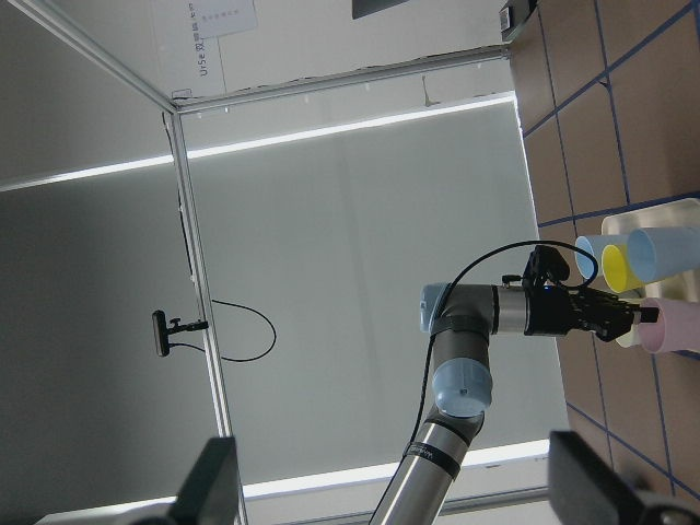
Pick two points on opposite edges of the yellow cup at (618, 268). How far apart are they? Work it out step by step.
Physical size ≈ 7.3 cm
Endpoints: (608, 246), (628, 289)
Size in pixels = √((628 - 608)² + (289 - 246)²) = 47 px
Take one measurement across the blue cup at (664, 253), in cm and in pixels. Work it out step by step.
Physical size ≈ 6.7 cm
Endpoints: (663, 228), (665, 277)
Size in pixels = √((665 - 663)² + (277 - 228)²) = 49 px
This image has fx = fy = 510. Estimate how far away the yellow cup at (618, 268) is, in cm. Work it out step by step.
Depth = focal length · physical size / size in pixels = 510 · 7.3 / 47 = 79.2 cm
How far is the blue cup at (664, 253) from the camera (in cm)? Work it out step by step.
Depth = focal length · physical size / size in pixels = 510 · 6.7 / 49 = 69.7 cm
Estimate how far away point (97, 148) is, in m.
2.486
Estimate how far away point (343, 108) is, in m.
2.465
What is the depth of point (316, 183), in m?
2.485
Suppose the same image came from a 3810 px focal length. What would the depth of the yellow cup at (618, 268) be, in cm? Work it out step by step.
Depth = focal length · physical size / size in pixels = 3810 · 7.3 / 47 = 591.8 cm
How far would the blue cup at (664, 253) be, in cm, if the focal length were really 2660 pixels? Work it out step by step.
Depth = focal length · physical size / size in pixels = 2660 · 6.7 / 49 = 363.7 cm
